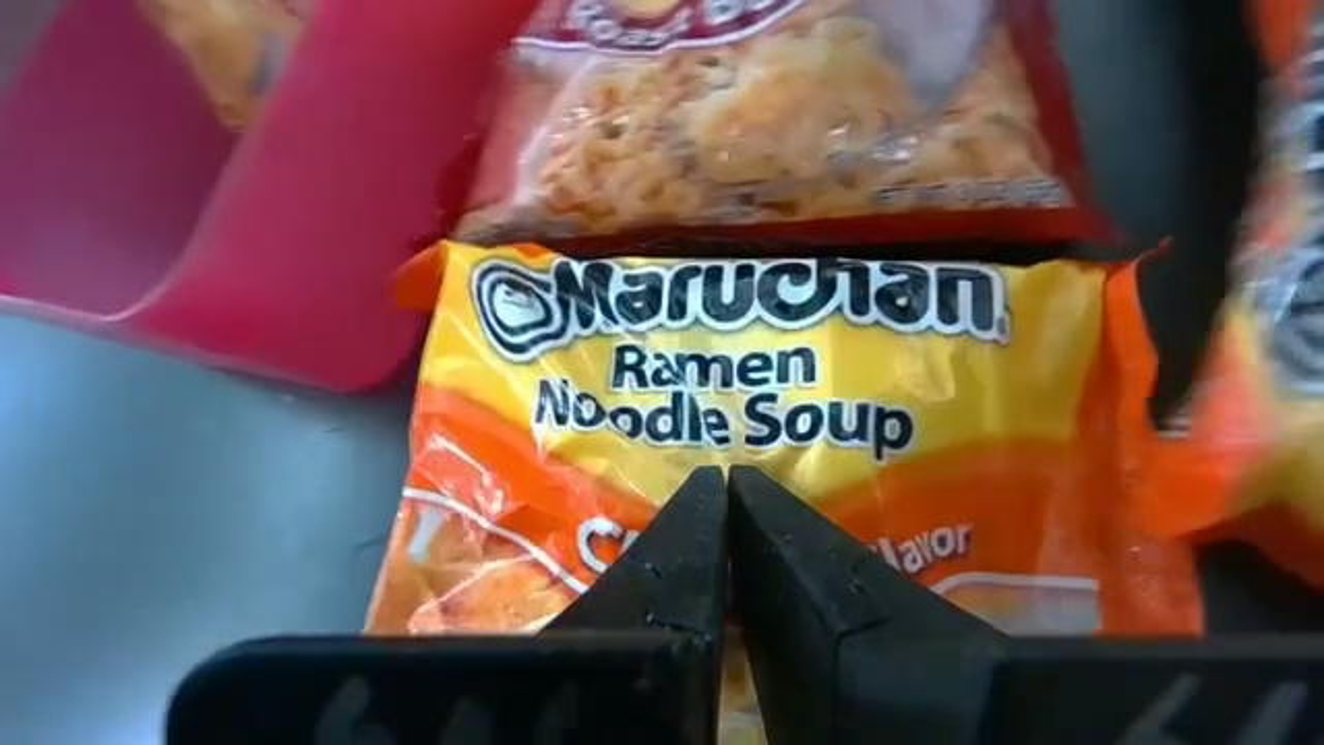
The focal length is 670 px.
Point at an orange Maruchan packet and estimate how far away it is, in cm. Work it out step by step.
Pixel: (884, 379)
Edges: (412, 438), (1111, 438)
Size in pixels = 1111 - 412 = 699 px
Actual size ≈ 12.3 cm
Depth = focal length × actual size / size in pixels = 670 × 12.3 / 699 = 11.8 cm
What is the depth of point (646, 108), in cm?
13.4
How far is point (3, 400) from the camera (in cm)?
25.9
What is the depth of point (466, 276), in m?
0.131
